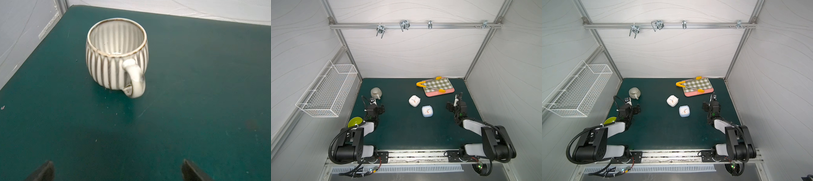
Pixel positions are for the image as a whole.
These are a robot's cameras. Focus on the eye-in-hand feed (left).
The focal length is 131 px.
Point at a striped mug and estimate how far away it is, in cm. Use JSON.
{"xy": [115, 56], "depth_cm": 16.6}
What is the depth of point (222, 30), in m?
0.328
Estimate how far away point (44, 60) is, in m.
0.279
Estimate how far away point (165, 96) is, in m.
0.217
